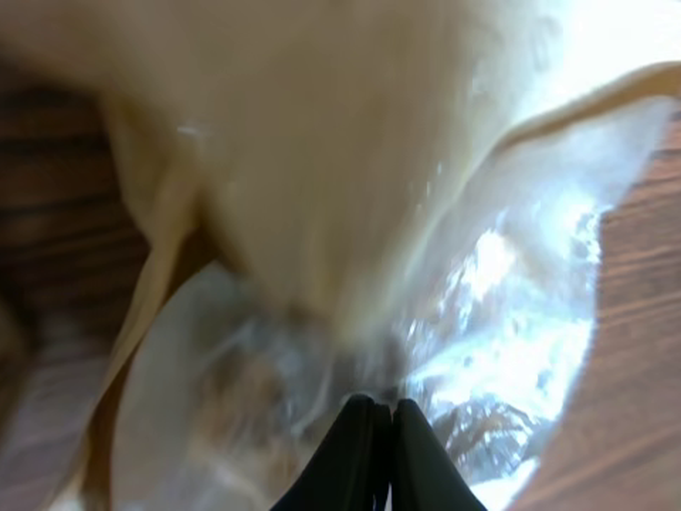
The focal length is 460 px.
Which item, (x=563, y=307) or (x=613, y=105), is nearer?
(x=613, y=105)

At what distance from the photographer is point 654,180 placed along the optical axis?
0.395 ft

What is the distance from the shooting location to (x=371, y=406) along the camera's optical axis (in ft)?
0.29

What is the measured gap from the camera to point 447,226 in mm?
112

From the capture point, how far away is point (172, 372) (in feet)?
0.37

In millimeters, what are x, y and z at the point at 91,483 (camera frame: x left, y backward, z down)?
(63, -123, 58)

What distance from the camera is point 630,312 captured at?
5.59 inches

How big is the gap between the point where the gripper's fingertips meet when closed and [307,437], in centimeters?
3.3

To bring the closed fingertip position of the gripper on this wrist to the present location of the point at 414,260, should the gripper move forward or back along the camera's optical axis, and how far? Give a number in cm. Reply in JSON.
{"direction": "forward", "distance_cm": 1.8}

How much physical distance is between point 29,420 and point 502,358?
0.399ft

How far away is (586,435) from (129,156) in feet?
0.58

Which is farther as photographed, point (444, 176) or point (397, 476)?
point (444, 176)

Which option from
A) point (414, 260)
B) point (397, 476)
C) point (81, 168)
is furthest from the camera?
point (414, 260)

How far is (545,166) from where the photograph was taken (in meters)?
0.11

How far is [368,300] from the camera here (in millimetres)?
114

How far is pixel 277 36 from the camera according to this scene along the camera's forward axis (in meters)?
0.09

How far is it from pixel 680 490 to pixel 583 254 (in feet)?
0.54

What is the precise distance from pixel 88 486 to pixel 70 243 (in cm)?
6.7

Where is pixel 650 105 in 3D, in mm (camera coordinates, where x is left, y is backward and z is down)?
(-78, -109, -38)

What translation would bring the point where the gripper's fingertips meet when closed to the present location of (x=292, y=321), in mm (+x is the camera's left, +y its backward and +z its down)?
(19, -18, -18)

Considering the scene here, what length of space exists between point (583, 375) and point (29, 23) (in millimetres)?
172

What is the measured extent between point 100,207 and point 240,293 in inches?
1.31

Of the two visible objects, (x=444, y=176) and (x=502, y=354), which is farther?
(x=502, y=354)

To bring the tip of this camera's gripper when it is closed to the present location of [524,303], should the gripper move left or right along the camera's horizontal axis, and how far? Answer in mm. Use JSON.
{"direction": "right", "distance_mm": 44}

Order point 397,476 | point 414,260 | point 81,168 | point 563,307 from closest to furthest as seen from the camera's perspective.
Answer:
point 397,476 → point 81,168 → point 414,260 → point 563,307

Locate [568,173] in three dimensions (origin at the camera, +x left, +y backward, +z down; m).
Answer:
(-0.058, -0.113, -0.021)

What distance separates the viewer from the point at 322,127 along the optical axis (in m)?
0.10
